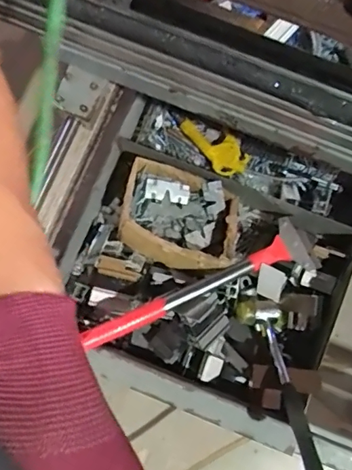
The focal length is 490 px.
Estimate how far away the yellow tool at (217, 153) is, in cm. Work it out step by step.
Opposite edges: (185, 117), (233, 175)
True size across the view ≈ 12.7 cm
Apparent size = √((233 - 185)² + (175 - 117)²) = 75 px
Depth = focal length × true size / apparent size = 490 × 12.7 / 75 = 83.0 cm
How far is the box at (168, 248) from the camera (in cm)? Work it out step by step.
Opposite edges: (122, 202), (239, 236)
True size across the view ≈ 18.8 cm
Apparent size = √((239 - 122)² + (236 - 202)²) = 122 px
Depth = focal length × true size / apparent size = 490 × 18.8 / 122 = 75.5 cm
